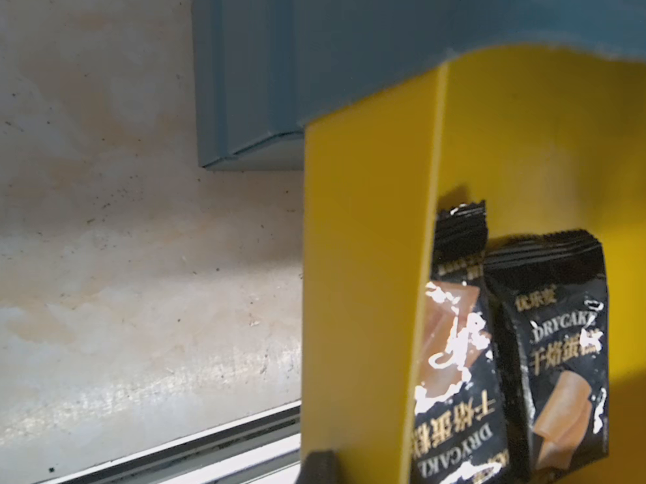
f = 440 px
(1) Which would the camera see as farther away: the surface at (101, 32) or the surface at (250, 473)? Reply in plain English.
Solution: The surface at (250, 473) is further away.
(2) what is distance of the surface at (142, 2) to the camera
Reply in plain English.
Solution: Roughly 22.8 cm from the viewpoint.
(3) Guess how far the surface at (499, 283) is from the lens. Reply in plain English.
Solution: It's roughly 12.5 cm from the lens.
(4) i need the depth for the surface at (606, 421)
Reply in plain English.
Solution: The camera is 14.4 cm from the surface at (606, 421).
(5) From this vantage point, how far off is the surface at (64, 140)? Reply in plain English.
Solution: Roughly 22.1 cm.
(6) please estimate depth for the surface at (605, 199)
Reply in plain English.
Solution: About 15.8 cm.
